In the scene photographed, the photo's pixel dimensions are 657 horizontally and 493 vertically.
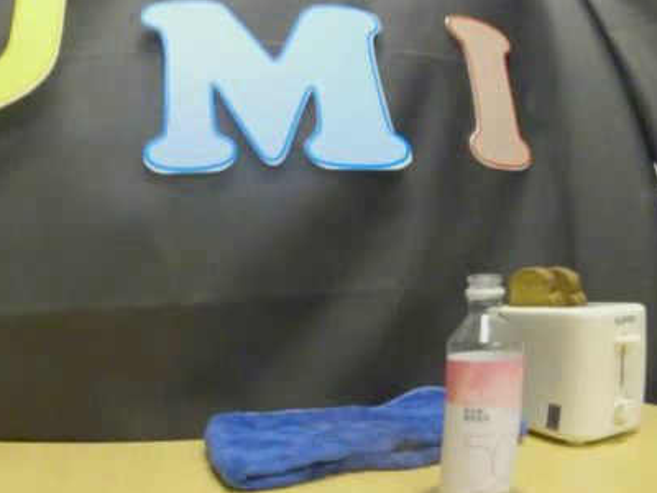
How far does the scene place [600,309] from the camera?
545 millimetres

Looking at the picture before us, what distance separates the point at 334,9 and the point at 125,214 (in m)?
0.518

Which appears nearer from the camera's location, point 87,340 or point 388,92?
point 87,340

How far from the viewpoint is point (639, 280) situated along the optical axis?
0.913 metres

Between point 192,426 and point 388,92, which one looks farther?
point 388,92

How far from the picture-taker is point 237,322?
0.659 meters

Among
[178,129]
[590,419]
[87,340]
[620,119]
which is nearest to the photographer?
[590,419]

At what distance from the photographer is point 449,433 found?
38.9cm

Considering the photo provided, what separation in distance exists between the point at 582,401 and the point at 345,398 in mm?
320

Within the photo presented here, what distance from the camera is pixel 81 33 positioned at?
666mm

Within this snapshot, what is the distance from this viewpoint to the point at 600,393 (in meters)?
0.524

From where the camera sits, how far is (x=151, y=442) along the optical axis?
1.962 ft

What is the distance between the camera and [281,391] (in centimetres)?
66.3

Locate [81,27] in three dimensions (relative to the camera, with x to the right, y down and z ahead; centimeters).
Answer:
(-34.3, -39.2, 66.8)

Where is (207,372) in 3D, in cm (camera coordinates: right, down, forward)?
(-15.1, 18.2, 63.7)

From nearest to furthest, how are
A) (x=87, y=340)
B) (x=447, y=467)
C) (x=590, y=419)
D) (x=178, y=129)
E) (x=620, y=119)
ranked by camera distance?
(x=447, y=467)
(x=590, y=419)
(x=87, y=340)
(x=178, y=129)
(x=620, y=119)

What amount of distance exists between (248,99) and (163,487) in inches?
22.81

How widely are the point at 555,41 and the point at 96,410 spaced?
1138 millimetres

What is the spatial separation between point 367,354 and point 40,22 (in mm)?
727

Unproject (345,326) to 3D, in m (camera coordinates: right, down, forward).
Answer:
(0.025, 0.121, 0.705)

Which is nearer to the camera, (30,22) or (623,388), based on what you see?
(623,388)

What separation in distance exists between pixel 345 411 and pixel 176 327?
246mm

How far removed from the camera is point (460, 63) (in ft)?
2.819
